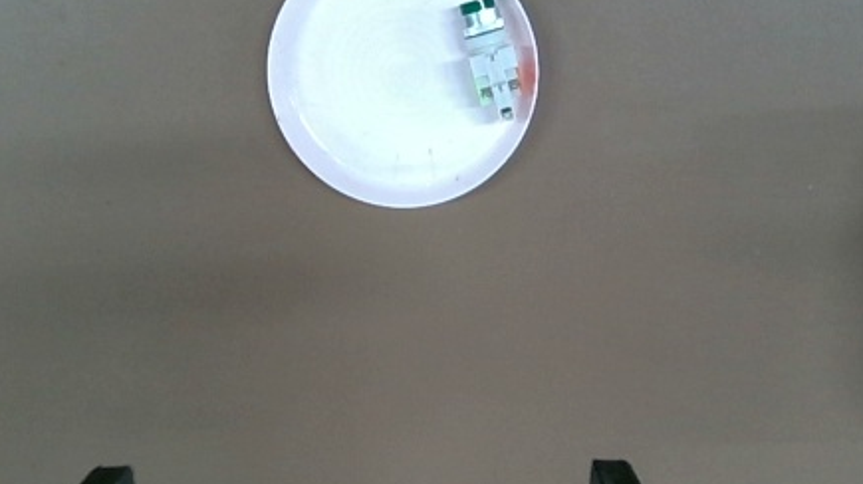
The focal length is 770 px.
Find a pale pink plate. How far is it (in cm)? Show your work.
Position in the image: (371, 82)
Opposite edges: (266, 72), (538, 72)
Size in pixels = 538 - 266 = 272 px
Actual size ~ 18.7 cm
Depth = focal length * actual size / size in pixels = 770 * 18.7 / 272 = 52.9 cm
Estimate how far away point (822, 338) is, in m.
0.57
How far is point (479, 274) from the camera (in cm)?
57.0
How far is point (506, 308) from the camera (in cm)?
57.5
